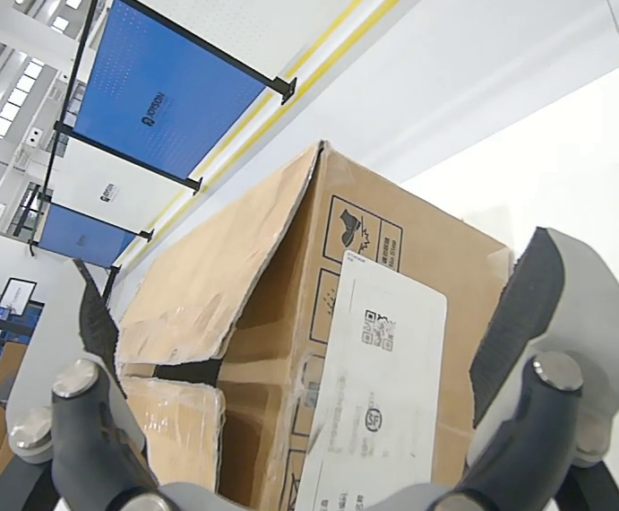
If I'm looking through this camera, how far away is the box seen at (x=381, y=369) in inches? 8.2 in.
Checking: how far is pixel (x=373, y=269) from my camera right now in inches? 8.5 in.
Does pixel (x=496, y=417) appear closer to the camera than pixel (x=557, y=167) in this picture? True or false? True.
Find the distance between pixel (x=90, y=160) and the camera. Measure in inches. 122.3 in.
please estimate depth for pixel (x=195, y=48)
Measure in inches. 89.7 in.
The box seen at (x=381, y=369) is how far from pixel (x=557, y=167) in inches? 7.2 in.
